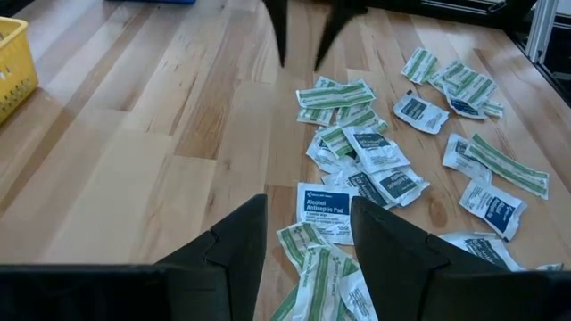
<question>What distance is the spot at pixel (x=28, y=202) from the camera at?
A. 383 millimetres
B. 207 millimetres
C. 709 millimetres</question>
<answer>B</answer>
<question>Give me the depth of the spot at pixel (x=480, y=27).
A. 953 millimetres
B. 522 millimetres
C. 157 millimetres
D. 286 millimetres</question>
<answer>B</answer>
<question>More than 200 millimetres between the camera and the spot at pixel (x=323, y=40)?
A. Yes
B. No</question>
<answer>A</answer>
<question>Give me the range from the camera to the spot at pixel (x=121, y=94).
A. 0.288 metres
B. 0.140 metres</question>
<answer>A</answer>
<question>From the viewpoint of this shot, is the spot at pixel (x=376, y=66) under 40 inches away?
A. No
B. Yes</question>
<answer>B</answer>
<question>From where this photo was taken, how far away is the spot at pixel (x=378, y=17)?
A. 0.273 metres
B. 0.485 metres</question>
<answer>B</answer>
